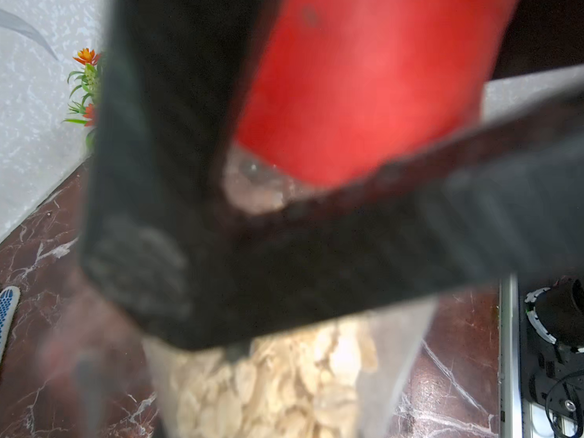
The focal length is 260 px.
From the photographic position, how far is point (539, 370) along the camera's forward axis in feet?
1.04

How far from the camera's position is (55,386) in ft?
0.96

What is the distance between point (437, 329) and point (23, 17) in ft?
2.33

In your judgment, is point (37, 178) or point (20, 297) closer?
point (20, 297)

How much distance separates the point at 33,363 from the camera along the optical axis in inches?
11.94

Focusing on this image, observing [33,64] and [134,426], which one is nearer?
[134,426]

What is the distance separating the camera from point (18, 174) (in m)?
0.41

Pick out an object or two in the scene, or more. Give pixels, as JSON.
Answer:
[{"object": "red cap", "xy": [369, 79]}]

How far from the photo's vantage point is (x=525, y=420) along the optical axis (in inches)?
11.81

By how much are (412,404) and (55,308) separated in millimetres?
466

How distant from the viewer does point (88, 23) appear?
17.76 inches

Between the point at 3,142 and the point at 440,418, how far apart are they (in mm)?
695

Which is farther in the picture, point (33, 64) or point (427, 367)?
point (33, 64)

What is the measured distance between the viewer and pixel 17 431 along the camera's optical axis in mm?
269

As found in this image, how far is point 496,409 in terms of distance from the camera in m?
0.30

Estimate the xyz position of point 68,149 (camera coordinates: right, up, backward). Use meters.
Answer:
(-0.423, 0.123, -0.473)

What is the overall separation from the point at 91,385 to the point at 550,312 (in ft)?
1.80

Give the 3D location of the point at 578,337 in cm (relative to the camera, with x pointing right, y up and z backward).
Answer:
(31.8, -12.5, -31.4)
